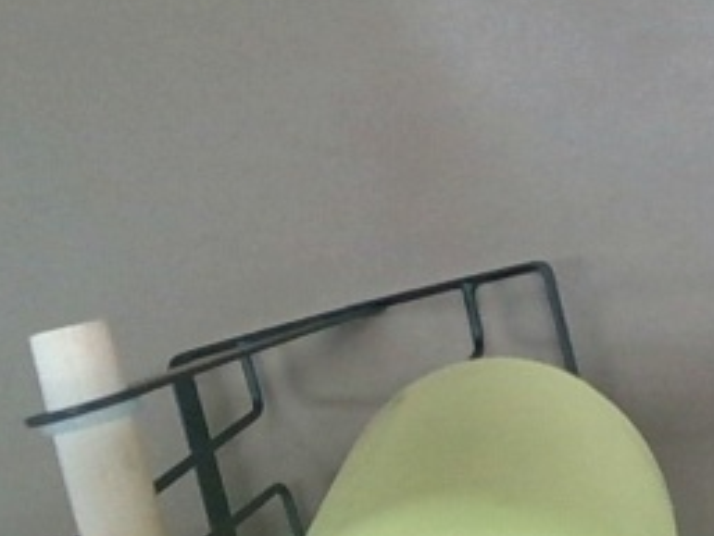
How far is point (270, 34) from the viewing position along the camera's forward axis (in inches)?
14.76

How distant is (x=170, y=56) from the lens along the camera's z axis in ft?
1.27

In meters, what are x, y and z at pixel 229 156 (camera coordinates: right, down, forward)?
(-0.042, -0.038, 0.382)

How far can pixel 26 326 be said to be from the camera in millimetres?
409

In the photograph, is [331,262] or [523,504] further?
[331,262]

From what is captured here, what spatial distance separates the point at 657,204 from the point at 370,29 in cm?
11.2

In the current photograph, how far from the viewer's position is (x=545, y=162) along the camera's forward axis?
349 mm

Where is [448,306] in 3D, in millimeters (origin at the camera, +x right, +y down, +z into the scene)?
(31, 13, 361)

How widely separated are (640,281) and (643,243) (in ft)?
0.04

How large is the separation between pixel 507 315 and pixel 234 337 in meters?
0.10

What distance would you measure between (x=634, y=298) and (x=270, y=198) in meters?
0.13

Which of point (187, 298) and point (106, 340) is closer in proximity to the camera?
point (106, 340)

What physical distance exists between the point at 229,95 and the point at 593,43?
0.414 feet

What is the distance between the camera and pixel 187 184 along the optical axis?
1.270ft

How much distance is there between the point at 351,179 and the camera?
1.211 ft

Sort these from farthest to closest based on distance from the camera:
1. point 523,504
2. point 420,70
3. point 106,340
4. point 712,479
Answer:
point 420,70, point 712,479, point 106,340, point 523,504

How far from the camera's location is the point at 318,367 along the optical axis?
14.82 inches

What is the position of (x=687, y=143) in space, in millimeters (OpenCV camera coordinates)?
(106, -40, 334)

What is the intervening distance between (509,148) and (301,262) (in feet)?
0.27

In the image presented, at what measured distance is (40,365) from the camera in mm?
189

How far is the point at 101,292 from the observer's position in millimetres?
399

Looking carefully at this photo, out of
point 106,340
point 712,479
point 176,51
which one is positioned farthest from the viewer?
point 176,51

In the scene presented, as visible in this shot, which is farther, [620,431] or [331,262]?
[331,262]
